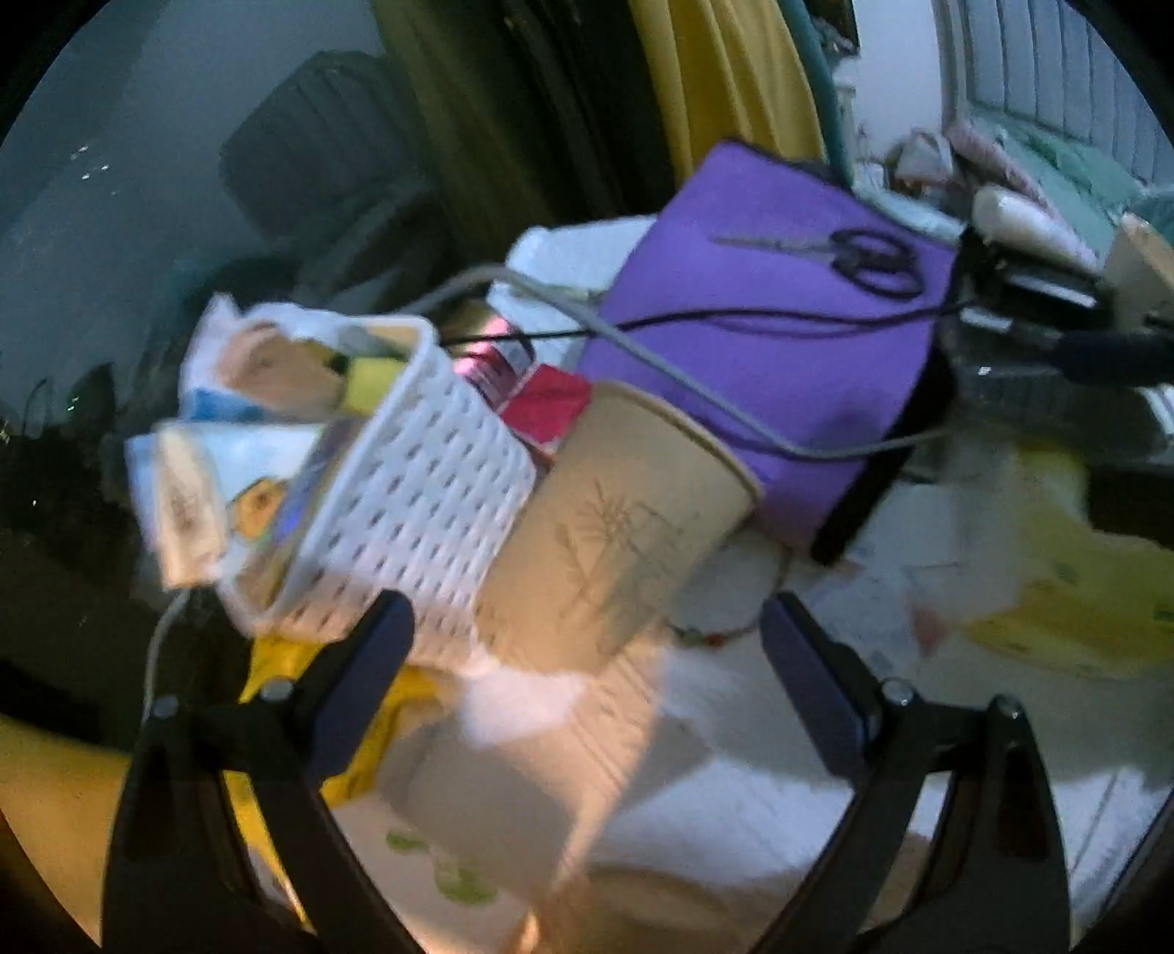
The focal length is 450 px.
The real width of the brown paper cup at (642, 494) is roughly six centimetres.
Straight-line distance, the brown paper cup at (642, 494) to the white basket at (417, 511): seven centimetres.
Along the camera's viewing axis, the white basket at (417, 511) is thirteen centimetres out.
